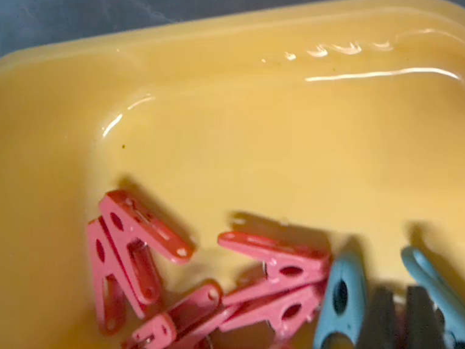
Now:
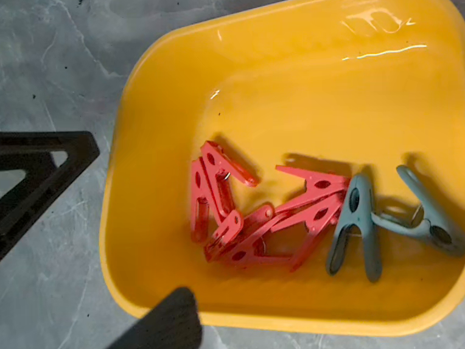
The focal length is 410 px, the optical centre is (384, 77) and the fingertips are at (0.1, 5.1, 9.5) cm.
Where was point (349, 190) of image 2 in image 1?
[331, 282]
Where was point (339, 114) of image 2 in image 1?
[310, 160]
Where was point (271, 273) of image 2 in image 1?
out of view
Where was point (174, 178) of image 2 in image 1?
[64, 242]
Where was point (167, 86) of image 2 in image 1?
[32, 116]
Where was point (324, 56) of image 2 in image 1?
[282, 73]
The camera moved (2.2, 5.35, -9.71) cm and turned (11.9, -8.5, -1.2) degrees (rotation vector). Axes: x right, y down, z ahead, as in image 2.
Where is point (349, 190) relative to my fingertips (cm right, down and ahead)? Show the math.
Match in image 1: (331, 282)
Lens distortion: small
With the camera's turn undone = (331, 282) rotated by (-11.9, 8.5, 1.2) degrees = (383, 399)
Shift in y = 399 − 190 = 209 px
Pixels from centre = 399 − 77 = 322 px
Depth = (focal length × move down − pixels from centre × move ahead) / shift = (410 × 5.35 − 322 × (-9.71)) / 209 = (2193.5 − (-3126.62)) / 209 = 5320.12 / 209 = 25.5 cm
Right of the camera ≈ -2.2 cm
Down from the camera ≈ 6.6 cm
From the fingertips = (right, down, depth) − fingertips = (-2.2, 6.6, 25.5) − (0.1, 5.1, 9.5) = (-2.3, 1.5, 16.0) cm
Between the fingers? no
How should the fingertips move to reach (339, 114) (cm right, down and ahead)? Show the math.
Match in image 1: (310, 160)
Lens distortion: small
With the camera's turn undone = (310, 160) rotated by (-11.9, 8.5, 1.2) degrees = (366, 251)
Shift in y = 251 − 114 = 137 px
Pixels from centre = 251 − 77 = 174 px
Depth = (focal length × move down − pixels from centre × move ahead) / shift = (410 × 5.35 − 174 × (-9.71)) / 137 = (2193.5 − (-1689.54)) / 137 = 3883.04 / 137 = 28.3 cm
Right of the camera ≈ -3.1 cm
Down from the camera ≈ 2.4 cm
From the fingertips = (right, down, depth) − fingertips = (-3.1, 2.4, 28.3) − (0.1, 5.1, 9.5) = (-3.2, -2.7, 18.8) cm
Between the fingers? no
